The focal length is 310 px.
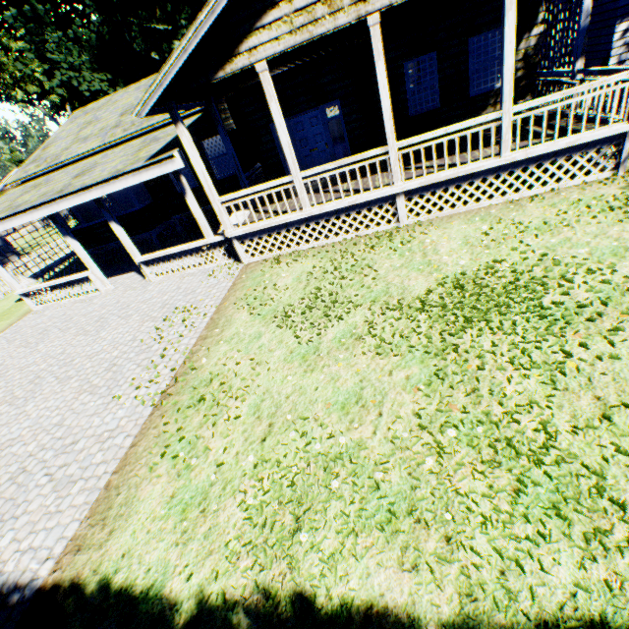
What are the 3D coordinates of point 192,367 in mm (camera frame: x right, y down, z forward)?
(-2474, 1063, 6359)

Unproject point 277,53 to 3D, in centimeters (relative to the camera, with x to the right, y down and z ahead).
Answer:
(-80, -567, 683)

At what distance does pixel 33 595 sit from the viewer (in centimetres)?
363

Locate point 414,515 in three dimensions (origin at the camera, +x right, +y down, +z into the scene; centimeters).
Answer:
(99, 200, 313)

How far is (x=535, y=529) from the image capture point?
2.77 meters

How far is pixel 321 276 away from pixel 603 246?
542 cm

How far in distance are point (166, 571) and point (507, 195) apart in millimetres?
9896

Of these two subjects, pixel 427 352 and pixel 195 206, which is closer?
pixel 427 352

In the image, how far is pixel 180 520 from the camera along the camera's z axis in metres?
3.82

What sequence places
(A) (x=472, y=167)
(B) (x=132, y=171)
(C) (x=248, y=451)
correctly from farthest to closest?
1. (B) (x=132, y=171)
2. (A) (x=472, y=167)
3. (C) (x=248, y=451)

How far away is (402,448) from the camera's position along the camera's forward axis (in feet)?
12.2

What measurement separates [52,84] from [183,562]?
4035cm

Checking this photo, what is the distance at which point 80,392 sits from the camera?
22.5 ft

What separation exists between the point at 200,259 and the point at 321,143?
240 inches

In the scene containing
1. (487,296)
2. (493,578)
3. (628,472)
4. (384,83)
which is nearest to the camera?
(493,578)

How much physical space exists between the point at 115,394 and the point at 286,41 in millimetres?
8197

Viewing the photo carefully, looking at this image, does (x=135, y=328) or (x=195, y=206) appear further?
(x=195, y=206)

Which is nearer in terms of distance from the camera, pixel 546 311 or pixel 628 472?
pixel 628 472

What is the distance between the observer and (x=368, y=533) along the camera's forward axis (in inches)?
123

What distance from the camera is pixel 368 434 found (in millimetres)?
3986

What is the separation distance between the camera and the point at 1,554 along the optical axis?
13.7 feet

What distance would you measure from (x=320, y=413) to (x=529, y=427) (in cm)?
250

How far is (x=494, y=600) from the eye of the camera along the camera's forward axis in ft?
8.10
